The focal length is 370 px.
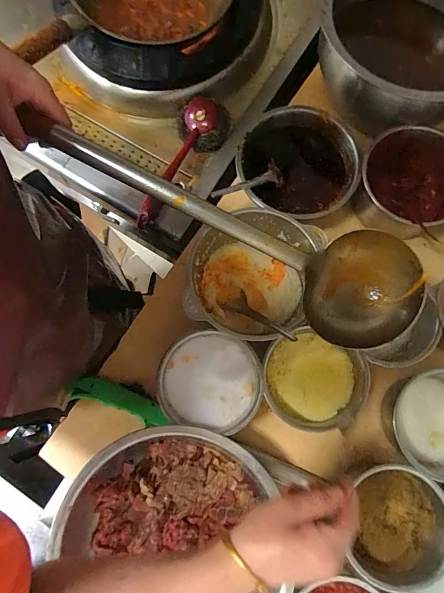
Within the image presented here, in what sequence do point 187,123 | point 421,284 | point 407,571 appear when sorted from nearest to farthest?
point 421,284, point 407,571, point 187,123

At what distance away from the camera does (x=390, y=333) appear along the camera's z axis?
371 millimetres

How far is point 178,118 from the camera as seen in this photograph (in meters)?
0.73

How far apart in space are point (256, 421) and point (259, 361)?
111mm

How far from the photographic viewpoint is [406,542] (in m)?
0.48

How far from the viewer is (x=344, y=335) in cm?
39.4

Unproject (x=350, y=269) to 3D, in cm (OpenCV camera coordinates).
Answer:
(14.1, -2.9, 41.1)

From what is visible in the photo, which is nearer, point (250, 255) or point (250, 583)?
point (250, 583)

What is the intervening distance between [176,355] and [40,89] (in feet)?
1.09

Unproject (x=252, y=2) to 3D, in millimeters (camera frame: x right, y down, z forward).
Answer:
(60, -567, 725)

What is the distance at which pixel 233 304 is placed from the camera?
21.99 inches

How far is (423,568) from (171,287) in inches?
19.72

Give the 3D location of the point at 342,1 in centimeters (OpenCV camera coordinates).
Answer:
(21.2, -51.6, 65.6)

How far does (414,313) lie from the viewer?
0.37 meters

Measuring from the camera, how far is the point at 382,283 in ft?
1.29

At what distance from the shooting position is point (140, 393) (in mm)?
544

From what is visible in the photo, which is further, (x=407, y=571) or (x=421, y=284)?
(x=407, y=571)

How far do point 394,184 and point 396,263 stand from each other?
0.28 meters

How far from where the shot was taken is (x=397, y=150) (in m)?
0.58

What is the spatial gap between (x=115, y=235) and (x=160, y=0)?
2.708ft

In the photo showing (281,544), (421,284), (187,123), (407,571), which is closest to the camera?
(281,544)

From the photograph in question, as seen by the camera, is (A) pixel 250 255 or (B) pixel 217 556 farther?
(A) pixel 250 255

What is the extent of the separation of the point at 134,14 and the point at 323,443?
0.86 metres
